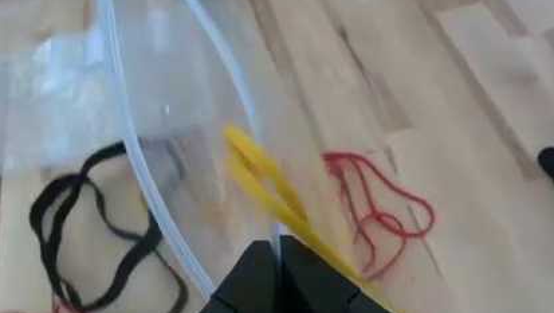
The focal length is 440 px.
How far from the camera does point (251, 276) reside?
79 millimetres

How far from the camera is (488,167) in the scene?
1.061ft

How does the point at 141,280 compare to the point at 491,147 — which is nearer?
the point at 141,280

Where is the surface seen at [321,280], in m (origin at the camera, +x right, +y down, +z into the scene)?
(0.008, 0.022, 0.079)

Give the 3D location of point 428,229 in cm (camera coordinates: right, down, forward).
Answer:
(10.0, 4.9, 30.0)

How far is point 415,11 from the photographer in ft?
1.353

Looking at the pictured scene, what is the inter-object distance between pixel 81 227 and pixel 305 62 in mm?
230

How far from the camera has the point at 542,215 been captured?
0.991ft

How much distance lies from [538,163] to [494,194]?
0.041 metres

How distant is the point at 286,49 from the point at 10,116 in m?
0.259

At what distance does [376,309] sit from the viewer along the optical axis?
6.8 centimetres

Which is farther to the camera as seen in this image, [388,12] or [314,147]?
[388,12]

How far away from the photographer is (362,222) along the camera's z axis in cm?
30.5

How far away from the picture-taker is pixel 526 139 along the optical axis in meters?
0.334

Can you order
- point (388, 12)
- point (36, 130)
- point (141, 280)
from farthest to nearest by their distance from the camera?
point (388, 12) > point (36, 130) > point (141, 280)

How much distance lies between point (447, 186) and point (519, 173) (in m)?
0.050

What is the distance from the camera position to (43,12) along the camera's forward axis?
45.6 centimetres
